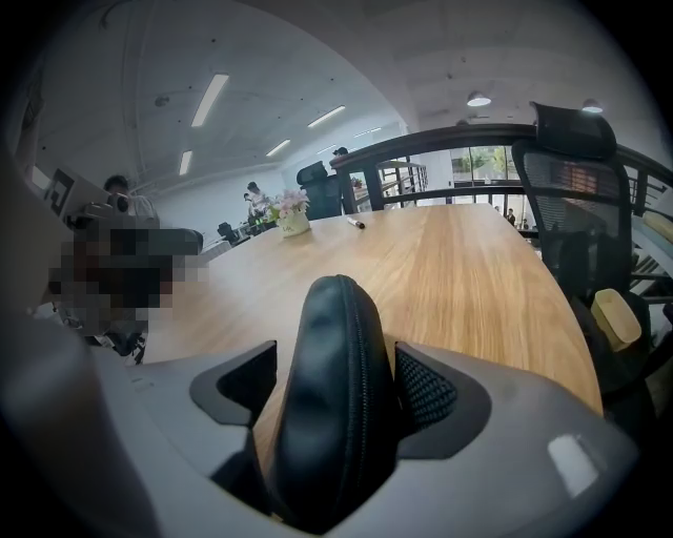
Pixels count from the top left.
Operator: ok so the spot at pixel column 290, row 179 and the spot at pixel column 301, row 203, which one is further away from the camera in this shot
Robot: The spot at pixel column 290, row 179.
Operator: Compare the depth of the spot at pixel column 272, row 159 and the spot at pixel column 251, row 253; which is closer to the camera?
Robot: The spot at pixel column 251, row 253.
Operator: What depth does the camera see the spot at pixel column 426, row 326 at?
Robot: 0.125 m.
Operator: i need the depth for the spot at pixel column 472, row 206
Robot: 0.370 m.
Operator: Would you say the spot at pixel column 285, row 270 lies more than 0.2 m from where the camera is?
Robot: Yes.
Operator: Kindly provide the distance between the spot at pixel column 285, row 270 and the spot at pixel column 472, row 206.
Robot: 0.550 m.
